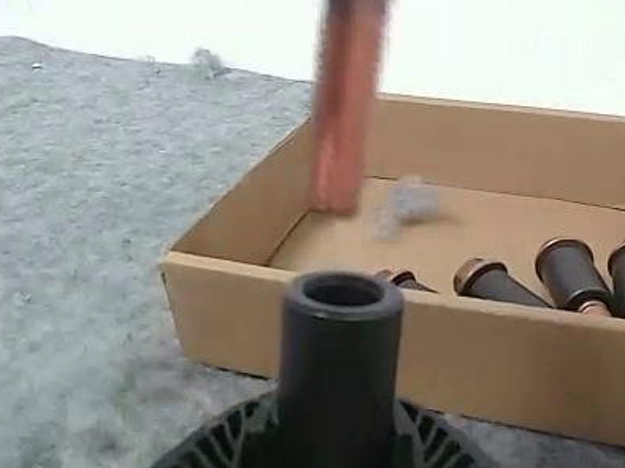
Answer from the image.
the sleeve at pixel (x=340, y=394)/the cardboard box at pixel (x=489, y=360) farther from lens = cardboard box
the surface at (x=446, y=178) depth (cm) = 33.5
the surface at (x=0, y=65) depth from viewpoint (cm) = 60.9
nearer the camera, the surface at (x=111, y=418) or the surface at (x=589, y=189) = surface at (x=111, y=418)
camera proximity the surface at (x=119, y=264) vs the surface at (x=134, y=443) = surface at (x=134, y=443)
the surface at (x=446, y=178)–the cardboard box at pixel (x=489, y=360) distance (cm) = 15.7
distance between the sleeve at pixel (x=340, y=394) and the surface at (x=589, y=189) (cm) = 23.9
